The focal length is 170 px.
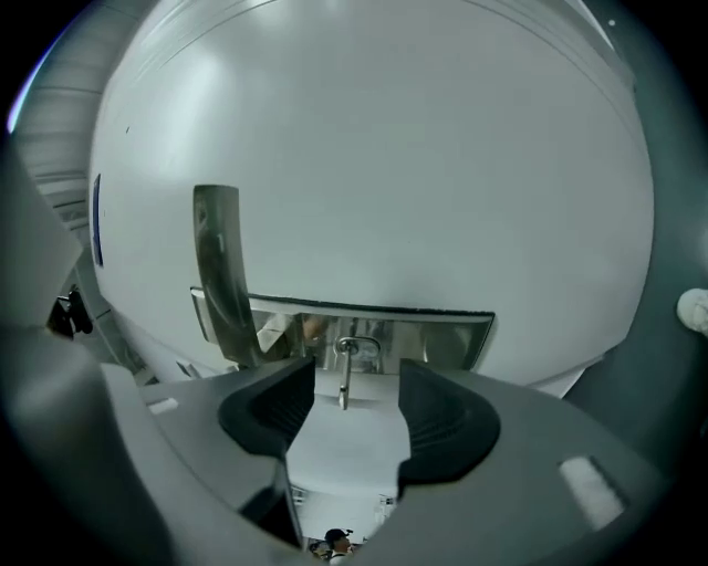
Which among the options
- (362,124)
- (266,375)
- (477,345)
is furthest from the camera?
(477,345)

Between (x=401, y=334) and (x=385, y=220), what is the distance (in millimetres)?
86

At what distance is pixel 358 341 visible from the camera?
0.124m

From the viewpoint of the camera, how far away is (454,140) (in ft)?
0.304

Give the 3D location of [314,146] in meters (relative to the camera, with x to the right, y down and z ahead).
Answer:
(-0.032, -0.100, 0.104)

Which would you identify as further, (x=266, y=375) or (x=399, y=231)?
(x=399, y=231)

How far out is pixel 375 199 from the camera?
11.3 centimetres

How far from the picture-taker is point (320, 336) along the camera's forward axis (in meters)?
0.124

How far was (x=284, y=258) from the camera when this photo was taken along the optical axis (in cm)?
13.3

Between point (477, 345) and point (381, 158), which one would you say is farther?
point (477, 345)

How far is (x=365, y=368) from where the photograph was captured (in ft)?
0.427

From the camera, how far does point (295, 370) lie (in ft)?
0.231

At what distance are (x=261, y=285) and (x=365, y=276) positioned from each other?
0.096 metres

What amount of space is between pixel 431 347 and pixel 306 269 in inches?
4.75

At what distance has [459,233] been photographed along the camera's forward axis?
4.51 inches

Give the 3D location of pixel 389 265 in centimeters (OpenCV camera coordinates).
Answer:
(2.5, -1.1, 12.7)

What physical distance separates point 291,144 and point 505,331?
0.260 metres

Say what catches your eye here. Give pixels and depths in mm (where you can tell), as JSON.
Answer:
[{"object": "steel lock plate", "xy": [443, 336], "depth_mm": 132}, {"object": "small metal key", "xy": [346, 379]}]
